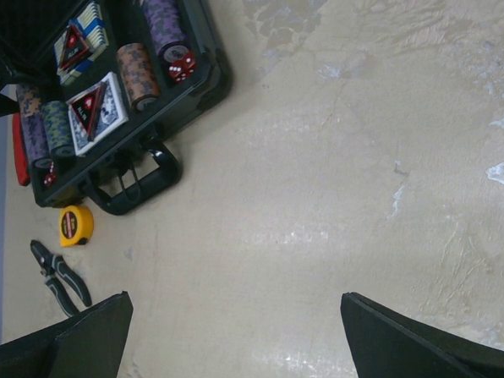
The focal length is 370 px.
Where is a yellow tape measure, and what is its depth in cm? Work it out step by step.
Location: (77, 217)
Opposite edges: (76, 206), (76, 244)
Size in pixels = 244 - 206 = 38 px
True size ≈ 5.3 cm
Depth = focal length × true size / size in pixels = 370 × 5.3 / 38 = 51.6 cm
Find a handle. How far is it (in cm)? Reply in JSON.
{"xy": [117, 205], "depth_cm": 46.4}
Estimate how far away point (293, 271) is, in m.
0.355
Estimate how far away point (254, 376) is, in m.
0.374
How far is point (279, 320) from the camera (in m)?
0.361
